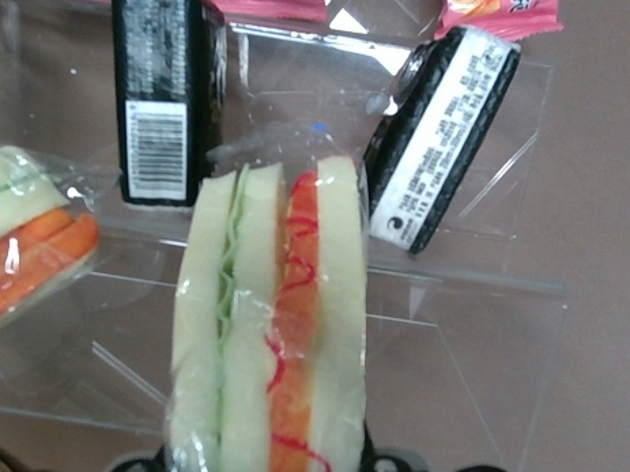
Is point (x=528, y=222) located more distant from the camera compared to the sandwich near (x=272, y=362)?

yes

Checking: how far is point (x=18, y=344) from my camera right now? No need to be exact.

34 centimetres

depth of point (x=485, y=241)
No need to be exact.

32 centimetres

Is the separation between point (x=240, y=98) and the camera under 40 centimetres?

yes

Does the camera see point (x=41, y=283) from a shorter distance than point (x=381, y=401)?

yes

